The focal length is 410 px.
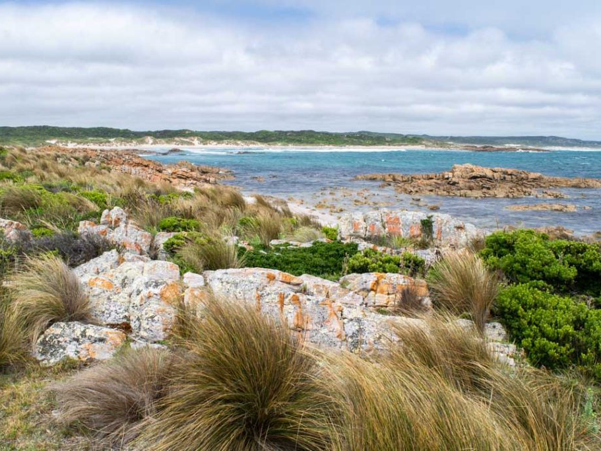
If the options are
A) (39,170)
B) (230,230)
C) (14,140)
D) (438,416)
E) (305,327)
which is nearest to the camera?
(438,416)

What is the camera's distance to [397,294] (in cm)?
577

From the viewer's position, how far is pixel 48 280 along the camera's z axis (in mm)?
4815

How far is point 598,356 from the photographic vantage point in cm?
412

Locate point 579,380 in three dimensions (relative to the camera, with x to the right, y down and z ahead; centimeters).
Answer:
(264, 146, 390)

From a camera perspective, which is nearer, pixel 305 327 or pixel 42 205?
pixel 305 327

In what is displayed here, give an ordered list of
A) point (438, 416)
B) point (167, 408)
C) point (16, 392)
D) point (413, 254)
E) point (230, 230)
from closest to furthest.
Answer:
point (438, 416)
point (167, 408)
point (16, 392)
point (413, 254)
point (230, 230)

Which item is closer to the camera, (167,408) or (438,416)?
(438,416)

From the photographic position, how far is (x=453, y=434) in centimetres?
218

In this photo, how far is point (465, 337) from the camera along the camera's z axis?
3785 mm

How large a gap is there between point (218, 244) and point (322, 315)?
10.2 feet

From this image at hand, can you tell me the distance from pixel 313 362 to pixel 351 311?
1662mm

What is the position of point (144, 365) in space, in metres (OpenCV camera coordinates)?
(-1.29, 1.15, 3.33)

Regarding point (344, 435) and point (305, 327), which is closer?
point (344, 435)

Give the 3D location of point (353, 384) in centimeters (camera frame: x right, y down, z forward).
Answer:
(34, 103, 263)

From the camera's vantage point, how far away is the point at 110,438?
9.58 feet

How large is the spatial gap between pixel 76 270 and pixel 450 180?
2977 cm

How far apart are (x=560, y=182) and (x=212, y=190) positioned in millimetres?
29490

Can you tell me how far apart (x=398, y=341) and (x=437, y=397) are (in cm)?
154

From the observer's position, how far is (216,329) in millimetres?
3218

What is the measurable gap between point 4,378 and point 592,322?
5872 millimetres

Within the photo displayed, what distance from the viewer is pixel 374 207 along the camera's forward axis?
21.5m

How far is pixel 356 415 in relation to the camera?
2.38 metres
